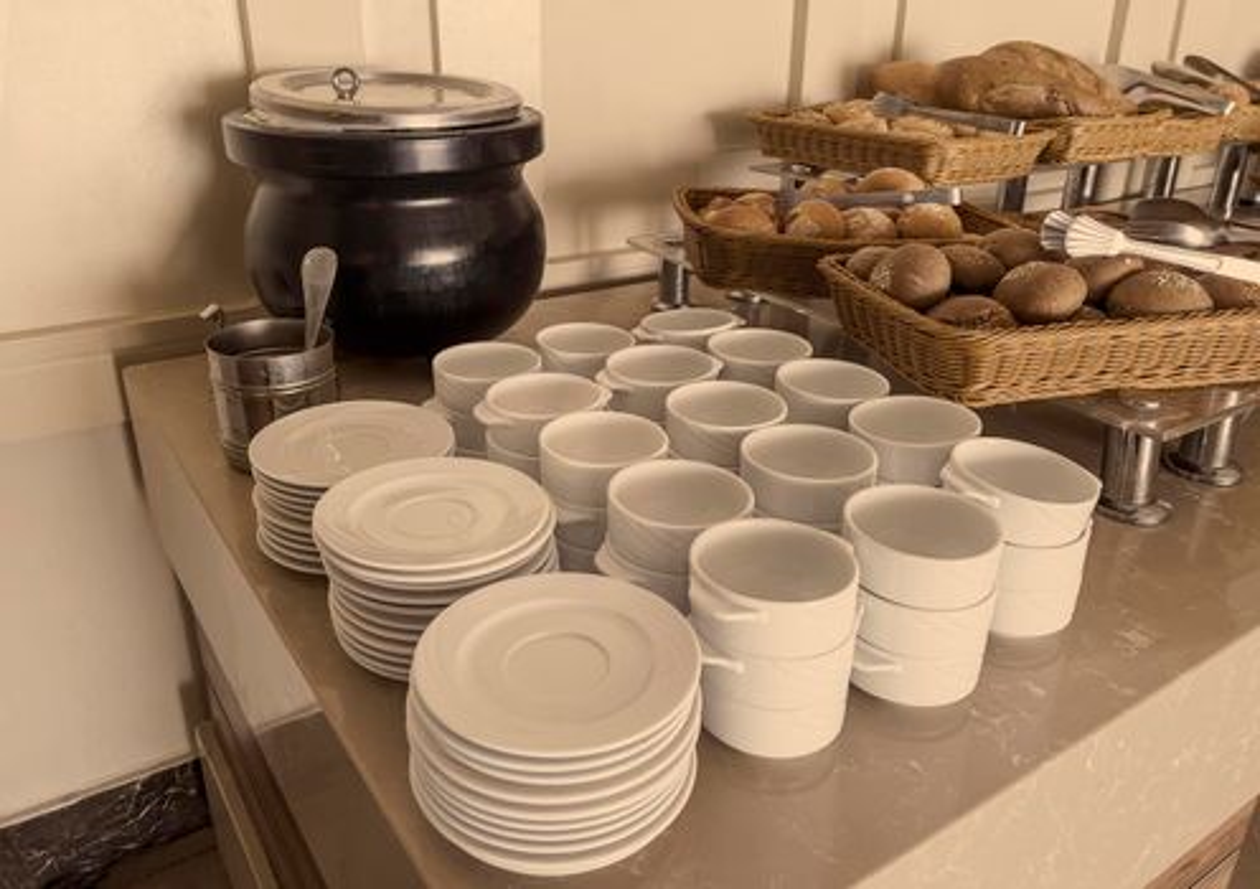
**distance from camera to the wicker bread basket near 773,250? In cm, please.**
About 158.1 centimetres.

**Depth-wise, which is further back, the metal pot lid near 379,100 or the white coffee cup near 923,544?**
The metal pot lid.

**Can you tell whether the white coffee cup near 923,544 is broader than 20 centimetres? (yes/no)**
No.

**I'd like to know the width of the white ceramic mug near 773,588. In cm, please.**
About 9.5 centimetres.

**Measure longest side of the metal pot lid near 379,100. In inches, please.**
About 9.7 inches.

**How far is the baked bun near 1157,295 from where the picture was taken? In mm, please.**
About 1355 millimetres.

